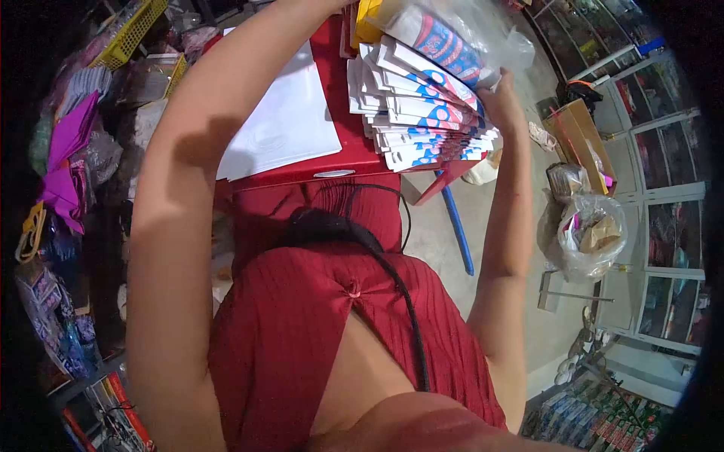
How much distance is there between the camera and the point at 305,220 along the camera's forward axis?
0.451 metres

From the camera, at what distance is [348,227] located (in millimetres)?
449

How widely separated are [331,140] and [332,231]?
174 mm

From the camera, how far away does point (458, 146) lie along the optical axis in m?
0.373

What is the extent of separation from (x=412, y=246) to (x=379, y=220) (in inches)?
18.63

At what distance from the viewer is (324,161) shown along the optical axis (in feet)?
1.255

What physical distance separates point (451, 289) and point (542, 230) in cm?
70.3

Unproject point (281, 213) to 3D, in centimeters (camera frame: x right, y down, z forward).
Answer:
(-17.4, -4.1, 46.0)

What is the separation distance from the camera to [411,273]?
9.53 inches

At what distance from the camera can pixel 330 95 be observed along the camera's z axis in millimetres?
377

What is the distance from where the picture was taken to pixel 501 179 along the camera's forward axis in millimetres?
296

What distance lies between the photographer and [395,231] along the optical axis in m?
0.477

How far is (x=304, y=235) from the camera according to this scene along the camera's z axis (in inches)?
17.78

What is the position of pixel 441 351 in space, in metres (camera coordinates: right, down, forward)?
(0.064, 0.100, 0.170)

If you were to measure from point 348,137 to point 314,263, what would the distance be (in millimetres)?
249

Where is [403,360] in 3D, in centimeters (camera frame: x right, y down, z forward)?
(3.0, 9.8, 15.8)

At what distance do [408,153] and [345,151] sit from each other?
10.7 cm
